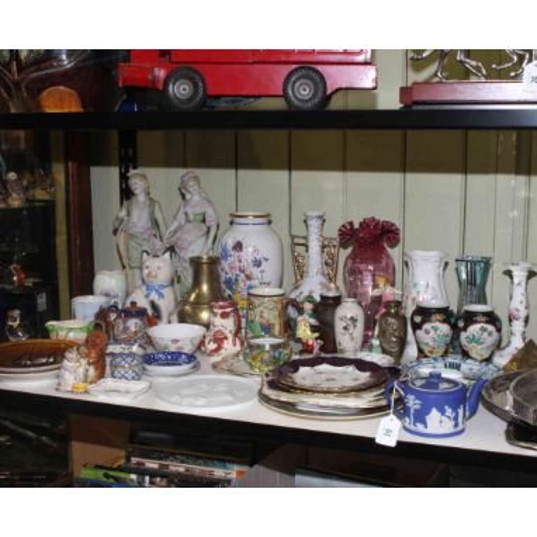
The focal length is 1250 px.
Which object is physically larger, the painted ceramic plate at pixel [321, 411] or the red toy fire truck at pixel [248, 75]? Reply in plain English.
The red toy fire truck is bigger in reality.
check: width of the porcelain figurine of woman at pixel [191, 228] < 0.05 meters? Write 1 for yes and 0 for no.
0
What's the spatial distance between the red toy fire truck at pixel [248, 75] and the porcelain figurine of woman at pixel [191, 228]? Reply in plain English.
They're about 0.45 meters apart.
